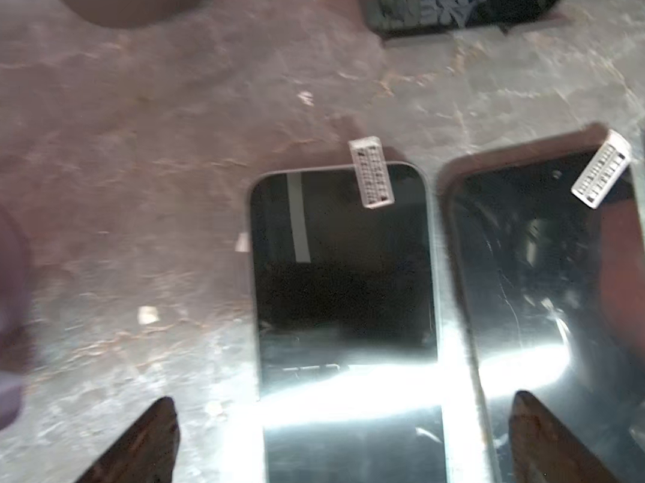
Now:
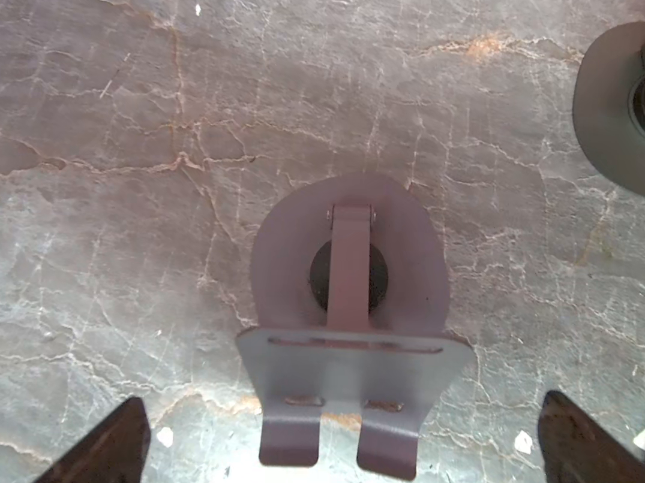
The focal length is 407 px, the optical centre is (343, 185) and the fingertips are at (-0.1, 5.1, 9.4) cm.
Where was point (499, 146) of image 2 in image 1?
out of view
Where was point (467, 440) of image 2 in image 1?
[100, 346]
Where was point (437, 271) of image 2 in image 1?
out of view
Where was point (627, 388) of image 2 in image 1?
[212, 208]
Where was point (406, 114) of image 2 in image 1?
out of view
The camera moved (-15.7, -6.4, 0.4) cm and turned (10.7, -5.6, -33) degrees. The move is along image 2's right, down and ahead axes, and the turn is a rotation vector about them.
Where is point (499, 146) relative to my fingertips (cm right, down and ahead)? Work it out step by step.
Match in image 1: out of view, so can't triangulate
Depth ≈ 18.5 cm
Right of the camera = (x - centre x) · depth / focal length = (499 - 343) · 18.5 / 407 = 7.1 cm
Down from the camera = (y - centre y) · depth / focal length = (146 - 185) · 18.5 / 407 = -1.8 cm
Offset = (right, down, depth) - fingertips = (7.1, -1.8, 18.5) - (-0.1, 5.1, 9.4) = (7.2, -6.9, 9.1) cm
Is that point where the fingertips would close? no
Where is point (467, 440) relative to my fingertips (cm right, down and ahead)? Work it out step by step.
Match in image 1: (100, 346)
Lens distortion: small
With the camera's turn undone = (100, 346) rotated by (-10.7, 5.6, 33) degrees = (69, 270)
Parallax in x = 69 - 467 = -398 px
Pixels from centre = 69 - 343 = -274 px
Depth = (focal length · move right - pixels from centre · move ahead) / parallax = (407 · (-15.7) - (-274) · 0.4) / (-398) = (-6389.9 - (-109.6)) / (-398) = -6280.3 / (-398) = 15.8 cm
Right of the camera ≈ 4.8 cm
Down from the camera ≈ 9.3 cm
Offset = (right, down, depth) - fingertips = (4.8, 9.3, 15.8) - (-0.1, 5.1, 9.4) = (4.9, 4.2, 6.4) cm
Is that point where the fingertips would close? no
